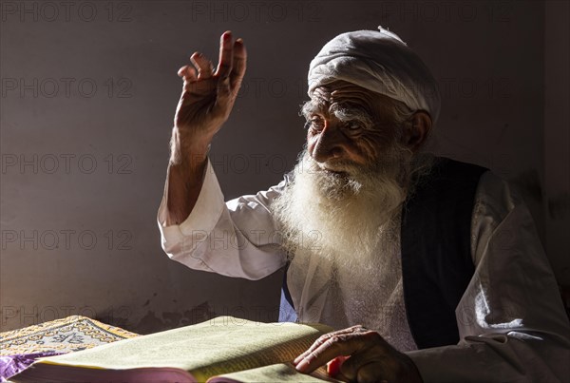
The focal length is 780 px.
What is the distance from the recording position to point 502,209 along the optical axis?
7.14 feet

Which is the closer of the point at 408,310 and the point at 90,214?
the point at 408,310

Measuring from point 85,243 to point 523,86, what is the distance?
9.29ft

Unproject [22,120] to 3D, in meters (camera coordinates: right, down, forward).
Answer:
(-1.54, -0.42, 4.60)

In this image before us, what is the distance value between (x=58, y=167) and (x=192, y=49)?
41.8 inches

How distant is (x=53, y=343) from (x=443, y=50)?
10.4 feet

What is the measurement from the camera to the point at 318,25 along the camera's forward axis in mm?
4719

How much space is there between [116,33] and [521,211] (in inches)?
123

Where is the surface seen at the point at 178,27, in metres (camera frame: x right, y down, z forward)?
(-0.64, -0.98, 4.66)

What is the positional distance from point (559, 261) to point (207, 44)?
2544 mm

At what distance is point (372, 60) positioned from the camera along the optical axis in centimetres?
247

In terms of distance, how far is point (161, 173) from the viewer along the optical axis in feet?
15.4

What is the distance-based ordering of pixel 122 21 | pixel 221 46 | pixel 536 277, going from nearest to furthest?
1. pixel 536 277
2. pixel 221 46
3. pixel 122 21

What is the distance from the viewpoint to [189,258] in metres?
2.69

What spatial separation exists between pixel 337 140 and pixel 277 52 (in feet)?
7.79

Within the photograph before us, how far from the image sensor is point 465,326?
6.82ft

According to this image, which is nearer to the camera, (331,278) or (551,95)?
(331,278)

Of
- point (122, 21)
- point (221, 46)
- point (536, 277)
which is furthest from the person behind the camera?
point (122, 21)

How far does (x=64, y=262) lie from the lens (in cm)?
468

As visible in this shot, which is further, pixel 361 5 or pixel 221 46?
pixel 361 5

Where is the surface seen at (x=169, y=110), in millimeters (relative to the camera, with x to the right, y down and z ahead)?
(-693, -485, 4695)

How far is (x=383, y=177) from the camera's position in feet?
8.05

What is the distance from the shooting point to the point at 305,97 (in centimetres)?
474
